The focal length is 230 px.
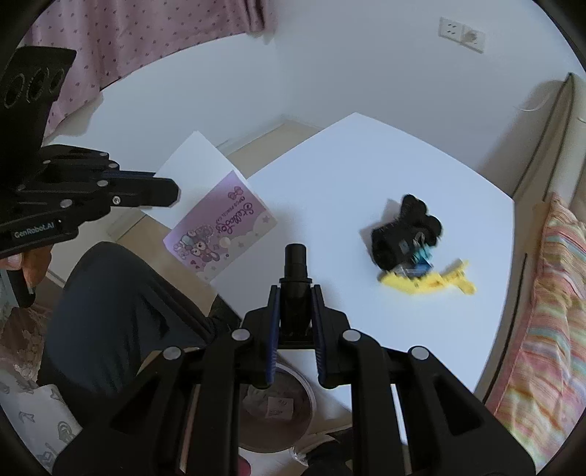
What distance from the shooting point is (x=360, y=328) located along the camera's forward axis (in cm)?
17.0

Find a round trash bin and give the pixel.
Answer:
(307, 399)

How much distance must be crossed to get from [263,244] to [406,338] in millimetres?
161

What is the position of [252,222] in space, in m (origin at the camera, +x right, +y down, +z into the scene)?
(-0.023, -0.008, 0.126)

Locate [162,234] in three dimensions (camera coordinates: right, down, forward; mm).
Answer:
(-572, -12, 870)

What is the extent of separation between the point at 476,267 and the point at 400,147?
0.220 metres

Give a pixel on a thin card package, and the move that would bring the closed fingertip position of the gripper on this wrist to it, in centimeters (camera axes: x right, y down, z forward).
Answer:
(219,227), offset (-4.3, -4.2, -0.6)

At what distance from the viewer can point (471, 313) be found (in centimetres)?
16.1

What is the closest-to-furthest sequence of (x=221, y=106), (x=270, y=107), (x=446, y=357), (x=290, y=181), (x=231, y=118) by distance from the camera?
(x=446, y=357)
(x=290, y=181)
(x=221, y=106)
(x=231, y=118)
(x=270, y=107)

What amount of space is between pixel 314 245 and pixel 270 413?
47.9 cm

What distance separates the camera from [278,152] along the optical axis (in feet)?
3.680

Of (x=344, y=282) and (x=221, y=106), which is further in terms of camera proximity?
(x=221, y=106)

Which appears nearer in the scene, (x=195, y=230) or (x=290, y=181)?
(x=195, y=230)

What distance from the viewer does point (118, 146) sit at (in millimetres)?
680

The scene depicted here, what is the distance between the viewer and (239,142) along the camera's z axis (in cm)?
115.4

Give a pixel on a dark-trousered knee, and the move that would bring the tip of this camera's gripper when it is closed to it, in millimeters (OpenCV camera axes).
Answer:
(121, 304), offset (-218, 48, 83)

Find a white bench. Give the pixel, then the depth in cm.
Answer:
(366, 165), 28.4 cm

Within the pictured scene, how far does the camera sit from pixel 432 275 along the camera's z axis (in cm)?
17.6

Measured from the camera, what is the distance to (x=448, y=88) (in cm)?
53.3

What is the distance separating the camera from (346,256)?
209mm

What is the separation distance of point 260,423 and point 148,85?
4.003 ft
